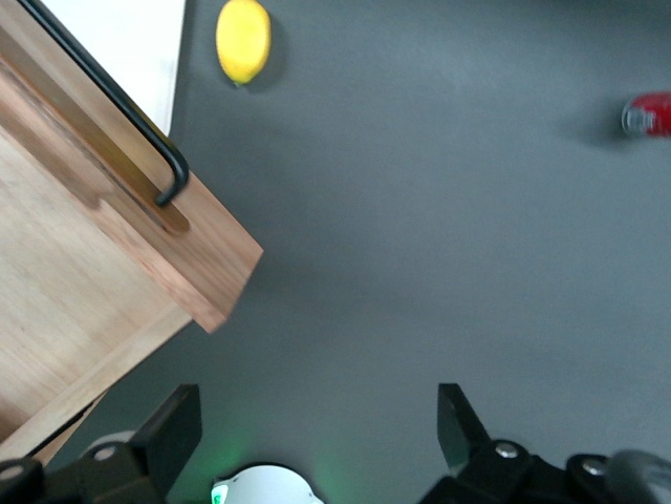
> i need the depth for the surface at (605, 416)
63.8 cm from the camera.
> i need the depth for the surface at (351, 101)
47.8 cm from the camera.
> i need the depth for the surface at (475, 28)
45.5 cm from the camera.
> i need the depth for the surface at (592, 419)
63.9 cm from the camera.
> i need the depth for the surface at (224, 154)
49.5 cm from the camera.
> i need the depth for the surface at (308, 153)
49.6 cm from the camera.
